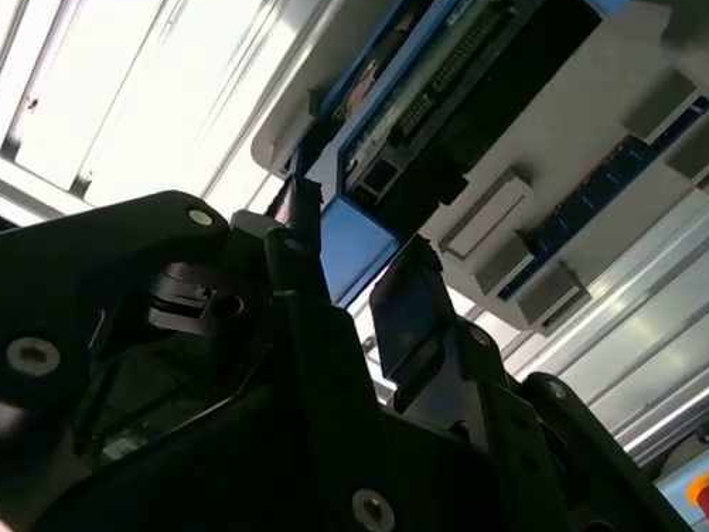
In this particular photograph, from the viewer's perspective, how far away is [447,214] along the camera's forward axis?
31.4 centimetres

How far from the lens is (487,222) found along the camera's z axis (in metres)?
0.309

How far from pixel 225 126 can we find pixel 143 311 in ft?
0.673

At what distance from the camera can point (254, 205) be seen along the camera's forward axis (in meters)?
0.314

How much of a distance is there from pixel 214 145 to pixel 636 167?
0.213 meters

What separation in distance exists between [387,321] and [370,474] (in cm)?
8.3

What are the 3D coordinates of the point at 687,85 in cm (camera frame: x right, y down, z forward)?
(15.4, -8.4, 26.9)

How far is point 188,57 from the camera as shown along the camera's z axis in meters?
0.271

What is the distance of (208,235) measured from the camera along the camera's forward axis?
10.6 centimetres

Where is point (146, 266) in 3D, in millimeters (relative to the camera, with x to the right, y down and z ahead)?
(-36, 0, 95)

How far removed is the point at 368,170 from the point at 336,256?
2.5 cm

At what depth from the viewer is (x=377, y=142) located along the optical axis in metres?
0.146

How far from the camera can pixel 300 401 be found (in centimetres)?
7.6

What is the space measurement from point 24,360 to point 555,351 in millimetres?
361

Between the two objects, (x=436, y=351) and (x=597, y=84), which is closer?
(x=436, y=351)

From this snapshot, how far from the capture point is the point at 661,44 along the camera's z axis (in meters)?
0.151

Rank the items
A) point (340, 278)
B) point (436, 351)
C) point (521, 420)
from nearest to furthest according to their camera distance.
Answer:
point (521, 420), point (436, 351), point (340, 278)

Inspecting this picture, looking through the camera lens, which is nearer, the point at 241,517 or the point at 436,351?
the point at 241,517

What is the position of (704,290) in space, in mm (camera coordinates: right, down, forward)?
(216, 15, 360)

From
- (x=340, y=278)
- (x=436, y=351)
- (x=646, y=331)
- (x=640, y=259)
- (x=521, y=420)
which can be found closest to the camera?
(x=521, y=420)

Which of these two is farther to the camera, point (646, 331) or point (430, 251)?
point (646, 331)

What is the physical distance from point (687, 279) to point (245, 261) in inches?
13.00

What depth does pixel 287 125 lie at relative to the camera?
28.2cm
